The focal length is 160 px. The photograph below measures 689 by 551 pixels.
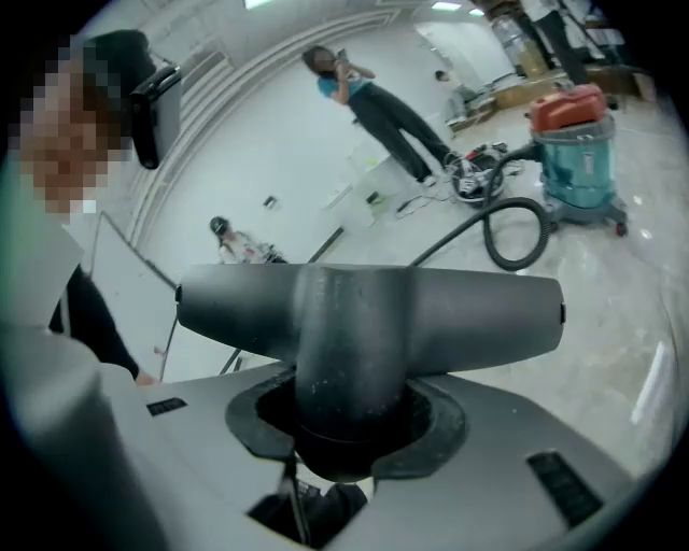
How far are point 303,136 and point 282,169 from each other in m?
0.553

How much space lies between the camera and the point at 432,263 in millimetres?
739

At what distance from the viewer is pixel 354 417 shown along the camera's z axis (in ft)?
0.211

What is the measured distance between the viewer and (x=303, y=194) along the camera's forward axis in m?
2.037

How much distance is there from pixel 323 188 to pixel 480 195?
1.931 meters

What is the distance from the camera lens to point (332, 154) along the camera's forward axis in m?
1.943

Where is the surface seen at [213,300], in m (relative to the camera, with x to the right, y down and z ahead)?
(-0.096, 0.018, 0.095)

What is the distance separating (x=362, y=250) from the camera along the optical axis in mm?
1461

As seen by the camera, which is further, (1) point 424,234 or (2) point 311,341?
(1) point 424,234

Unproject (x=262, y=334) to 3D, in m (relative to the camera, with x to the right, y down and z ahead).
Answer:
(-0.054, 0.036, 0.091)

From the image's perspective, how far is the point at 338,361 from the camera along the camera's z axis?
0.233 ft

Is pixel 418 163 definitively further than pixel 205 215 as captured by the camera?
No

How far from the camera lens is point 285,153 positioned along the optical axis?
1.794 meters

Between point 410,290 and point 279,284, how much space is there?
7.7cm

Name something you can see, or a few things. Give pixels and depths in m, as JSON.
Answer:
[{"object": "dark grey T-shaped nozzle", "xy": [366, 306], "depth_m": 0.077}]

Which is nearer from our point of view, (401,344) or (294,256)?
(401,344)

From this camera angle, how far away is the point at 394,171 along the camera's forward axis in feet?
5.229

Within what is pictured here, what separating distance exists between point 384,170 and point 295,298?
1961 millimetres
